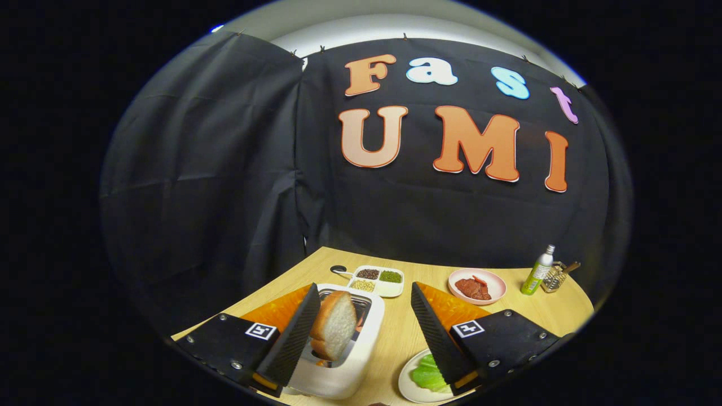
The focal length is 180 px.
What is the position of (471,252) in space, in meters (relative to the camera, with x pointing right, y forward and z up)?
(0.446, 0.666, -0.203)

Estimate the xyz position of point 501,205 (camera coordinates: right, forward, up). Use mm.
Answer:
(536, 586, 23)

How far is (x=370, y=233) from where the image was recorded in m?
0.831

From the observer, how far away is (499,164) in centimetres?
55.3

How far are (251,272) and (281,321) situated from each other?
80.0 centimetres

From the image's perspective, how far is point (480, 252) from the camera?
0.651m

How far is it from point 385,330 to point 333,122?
0.930 meters

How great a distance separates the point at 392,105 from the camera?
0.664 m

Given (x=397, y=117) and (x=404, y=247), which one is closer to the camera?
(x=397, y=117)

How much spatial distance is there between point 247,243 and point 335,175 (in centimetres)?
53.4

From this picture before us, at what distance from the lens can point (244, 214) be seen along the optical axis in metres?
0.649

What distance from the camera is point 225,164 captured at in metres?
0.537

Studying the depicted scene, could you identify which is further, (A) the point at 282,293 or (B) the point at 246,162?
(B) the point at 246,162

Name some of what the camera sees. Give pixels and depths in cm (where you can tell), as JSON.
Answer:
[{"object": "small metal holder", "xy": [555, 277]}, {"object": "white plate", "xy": [408, 386]}, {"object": "wooden table", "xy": [406, 332], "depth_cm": 31.3}, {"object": "white toaster", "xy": [343, 372]}, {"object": "white divided tray", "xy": [395, 290], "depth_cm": 46.9}, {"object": "pink plate", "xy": [496, 281], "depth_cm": 45.6}]

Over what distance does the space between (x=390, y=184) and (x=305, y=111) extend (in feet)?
1.983

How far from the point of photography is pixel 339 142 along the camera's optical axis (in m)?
0.794

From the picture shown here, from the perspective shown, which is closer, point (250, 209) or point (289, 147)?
point (250, 209)

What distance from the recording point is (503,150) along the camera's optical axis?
20.85 inches
